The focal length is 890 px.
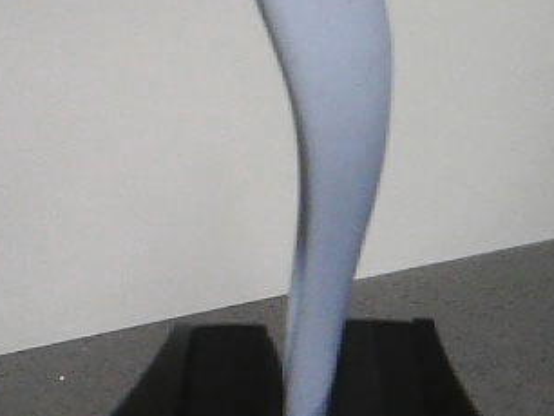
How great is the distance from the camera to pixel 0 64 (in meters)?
0.653

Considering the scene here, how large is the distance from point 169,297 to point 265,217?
0.104 meters

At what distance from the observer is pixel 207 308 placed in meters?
0.756

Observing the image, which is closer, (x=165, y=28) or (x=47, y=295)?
(x=165, y=28)

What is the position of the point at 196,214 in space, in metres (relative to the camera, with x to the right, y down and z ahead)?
(-0.065, 0.005, 0.722)

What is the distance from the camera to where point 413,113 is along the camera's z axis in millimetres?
719

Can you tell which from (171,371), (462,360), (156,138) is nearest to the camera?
(171,371)

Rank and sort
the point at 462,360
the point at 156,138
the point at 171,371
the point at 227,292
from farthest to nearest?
the point at 227,292 → the point at 156,138 → the point at 462,360 → the point at 171,371

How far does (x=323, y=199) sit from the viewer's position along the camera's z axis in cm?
9.2

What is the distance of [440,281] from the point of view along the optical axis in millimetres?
744

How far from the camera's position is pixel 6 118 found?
2.192 feet

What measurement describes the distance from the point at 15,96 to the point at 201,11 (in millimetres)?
151

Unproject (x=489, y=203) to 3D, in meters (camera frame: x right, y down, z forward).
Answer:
(0.182, -0.004, 0.763)

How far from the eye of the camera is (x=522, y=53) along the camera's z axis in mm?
714

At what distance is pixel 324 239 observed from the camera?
93 millimetres

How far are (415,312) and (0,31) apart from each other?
377 mm

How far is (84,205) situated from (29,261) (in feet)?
0.206

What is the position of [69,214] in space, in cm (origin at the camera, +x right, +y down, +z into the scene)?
(-16.1, 0.5, 70.4)

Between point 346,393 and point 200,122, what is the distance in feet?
1.986

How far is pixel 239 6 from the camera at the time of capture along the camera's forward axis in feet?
2.182

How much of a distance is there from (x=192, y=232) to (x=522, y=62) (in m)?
0.301

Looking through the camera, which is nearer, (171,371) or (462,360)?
(171,371)

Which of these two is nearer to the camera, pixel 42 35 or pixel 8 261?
pixel 42 35
